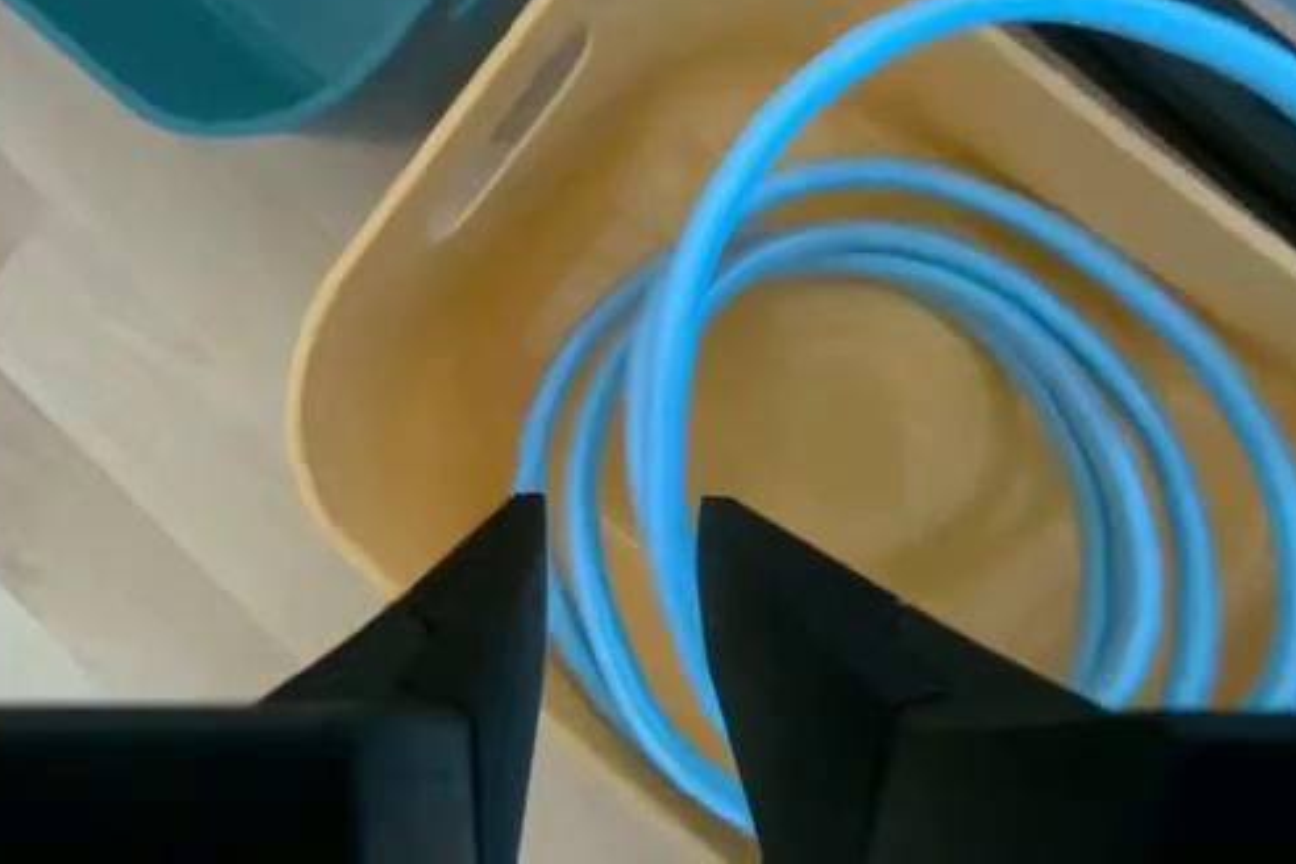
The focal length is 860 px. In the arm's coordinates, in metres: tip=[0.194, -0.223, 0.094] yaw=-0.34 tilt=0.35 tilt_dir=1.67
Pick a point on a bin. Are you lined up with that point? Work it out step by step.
Bin: pixel (865, 430)
Where the gripper would land: (658, 441)
Gap right in the image: about 0.049 m
Gap up in the image: about 0.003 m
Image right, in the arm's axes = (cos(yaw), sin(yaw)) = (cos(-0.34), sin(-0.34)) = (0.943, -0.333)
Image up, in the arm's axes = (-sin(yaw), cos(yaw)) = (0.333, 0.943)
Move = gap right * image right + gap up * image up = 0.049 * (0.943, -0.333) + 0.003 * (0.333, 0.943) = (0.047, -0.013) m
Goal = tip + move = (0.194, -0.223) + (0.047, -0.013) = (0.241, -0.236) m
Length of the move = sqrt(0.047^2 + (-0.013)^2) = 0.049 m
Lined up (within 0.02 m)? 0.049 >= 0.02, so no
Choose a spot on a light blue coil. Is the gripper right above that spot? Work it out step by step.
Light blue coil: pixel (1070, 375)
Where the gripper would land: (658, 441)
Gap right in the image: about 0.093 m
Gap up in the image: about 0.017 m
Image right, in the arm's axes = (cos(yaw), sin(yaw)) = (cos(-0.34), sin(-0.34)) = (0.943, -0.333)
Image up, in the arm's axes = (-sin(yaw), cos(yaw)) = (0.333, 0.943)
Move = gap right * image right + gap up * image up = 0.093 * (0.943, -0.333) + 0.017 * (0.333, 0.943) = (0.093, -0.015) m
Goal = tip + move = (0.194, -0.223) + (0.093, -0.015) = (0.287, -0.238) m
Length of the move = sqrt(0.093^2 + (-0.015)^2) = 0.094 m
Lined up (within 0.02 m)? 0.094 >= 0.02, so no
